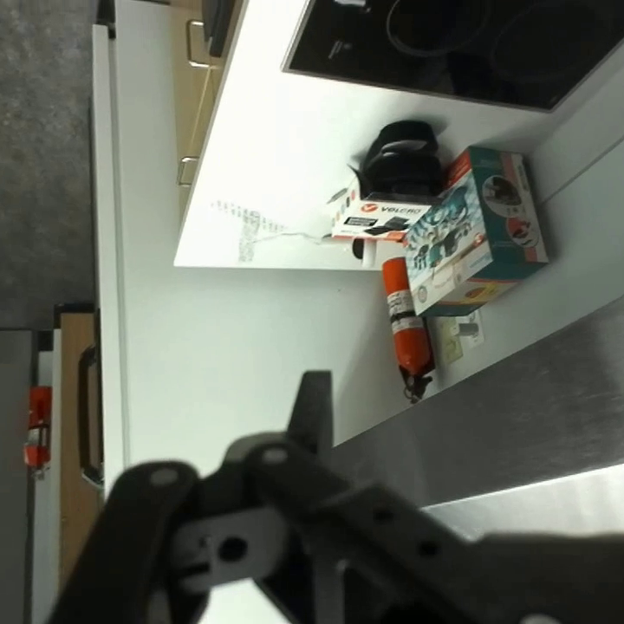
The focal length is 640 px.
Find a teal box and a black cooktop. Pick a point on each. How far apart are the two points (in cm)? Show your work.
Teal box: at (474, 252), depth ≈ 122.7 cm
Black cooktop: at (509, 53), depth ≈ 99.2 cm
Difference across the image ≈ 28.9 cm
Depth difference = 122.7 - 99.2 = 23.5 cm
Distance = sqrt(difference across the image^2 + depth difference^2) = sqrt(28.9^2 + 23.5^2) = 37.2 cm
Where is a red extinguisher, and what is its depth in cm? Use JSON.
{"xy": [409, 330], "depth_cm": 167.8}
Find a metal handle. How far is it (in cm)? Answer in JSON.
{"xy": [89, 469], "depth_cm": 160.4}
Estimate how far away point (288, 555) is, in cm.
11.8
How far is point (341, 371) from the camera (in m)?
1.693
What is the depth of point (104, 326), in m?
1.514
